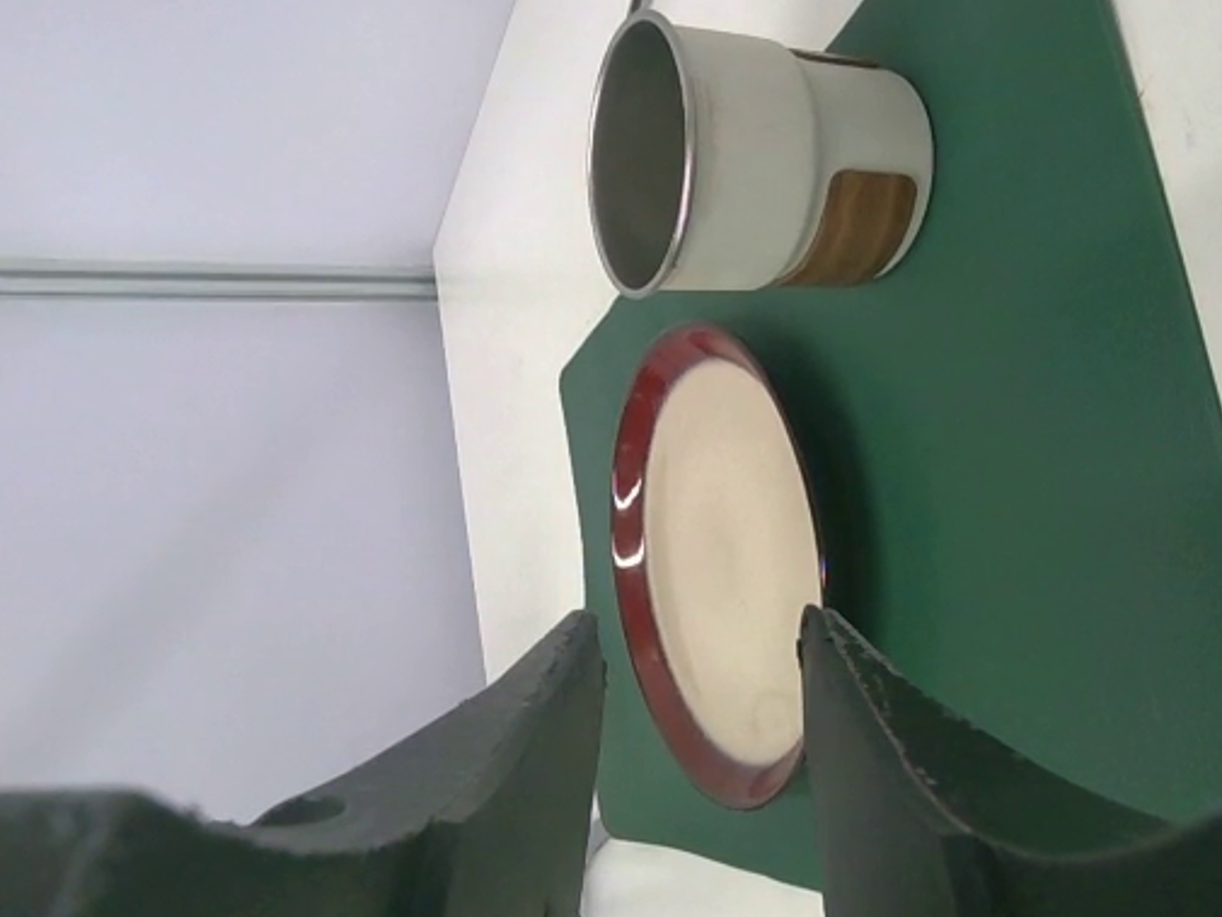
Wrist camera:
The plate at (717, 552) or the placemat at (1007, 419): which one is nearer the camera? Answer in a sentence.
Checking the plate at (717, 552) against the placemat at (1007, 419), the one with less depth is the placemat.
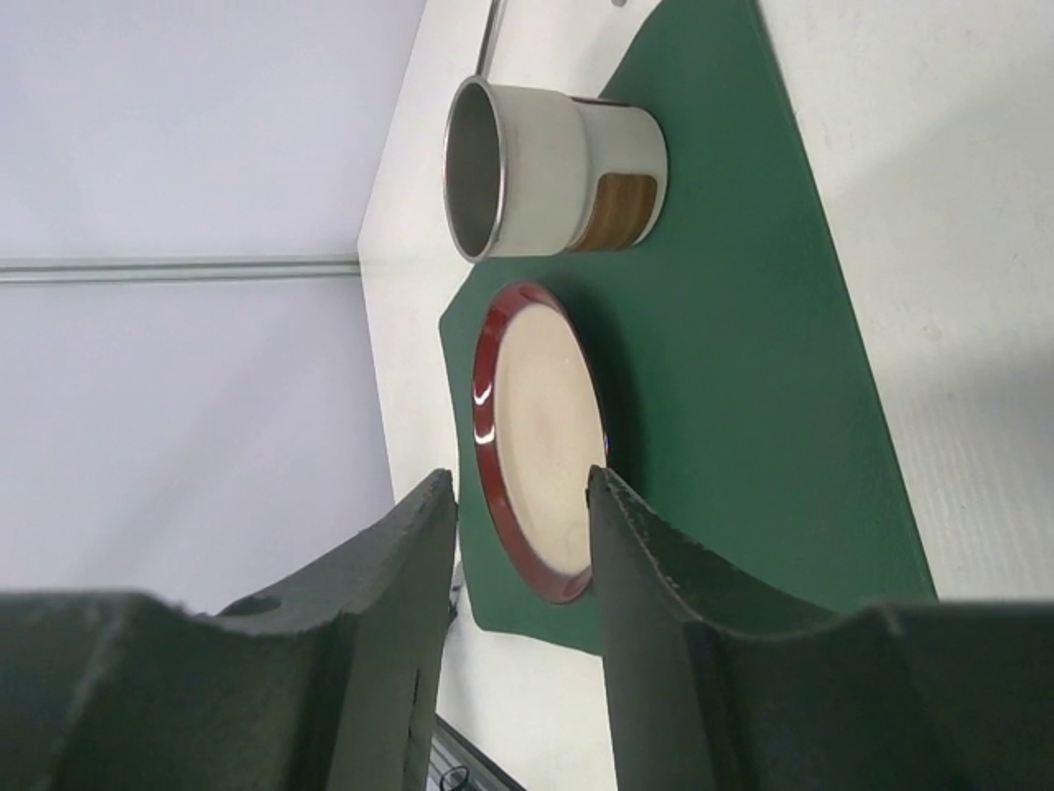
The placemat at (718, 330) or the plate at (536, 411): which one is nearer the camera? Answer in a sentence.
Checking the placemat at (718, 330) against the plate at (536, 411), the one with less depth is the placemat.
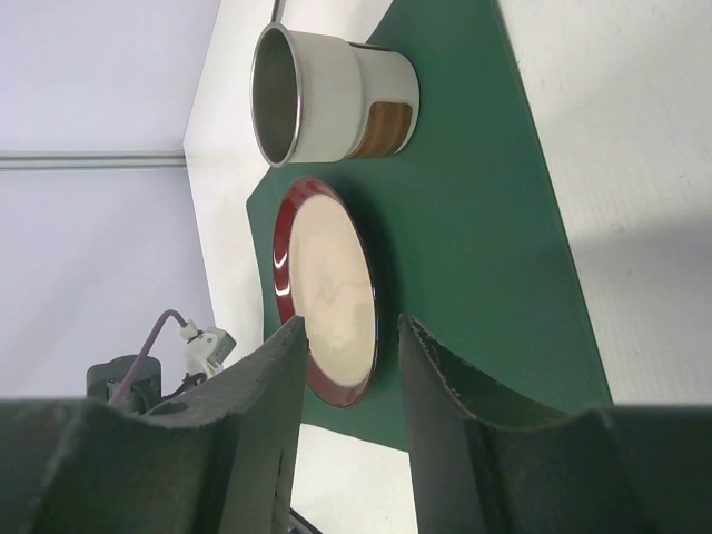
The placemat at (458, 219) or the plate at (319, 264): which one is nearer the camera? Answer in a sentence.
Checking the placemat at (458, 219) against the plate at (319, 264), the one with less depth is the placemat.
